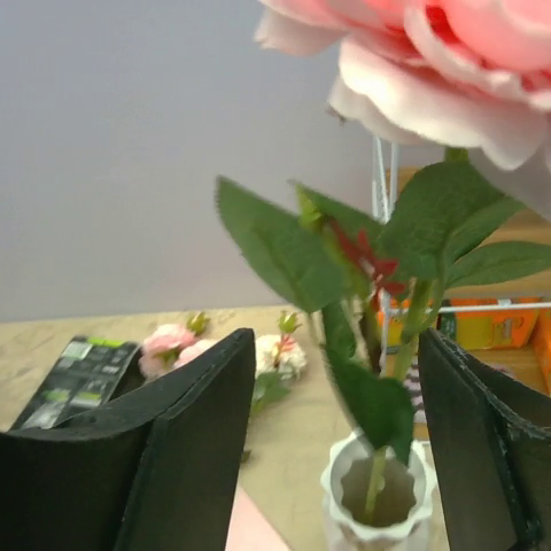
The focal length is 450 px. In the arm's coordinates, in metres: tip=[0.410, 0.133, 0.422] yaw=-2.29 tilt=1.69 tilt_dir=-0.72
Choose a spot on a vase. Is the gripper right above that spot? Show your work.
Vase: pixel (411, 533)
Going straight down, the gripper lands at: (357, 518)
Error right in the picture ≈ 0.032 m
Error up in the picture ≈ -0.003 m
Picture right, in the arm's axes = (cos(yaw), sin(yaw)) = (cos(-2.29), sin(-2.29)) = (-0.659, -0.752)
Picture up, in the arm's axes = (-sin(yaw), cos(yaw)) = (0.752, -0.659)
Move = error right × picture right + error up × picture up = 0.032 × (-0.659, -0.752) + (-0.003) × (0.752, -0.659) = (-0.023, -0.022) m
Goal = tip + move = (0.410, 0.133) + (-0.023, -0.022) = (0.387, 0.111) m
Distance to move = √((-0.023)² + (-0.022)²) = 0.032 m
Lined up (within 0.02 m)? 0.032 ≥ 0.02, so no
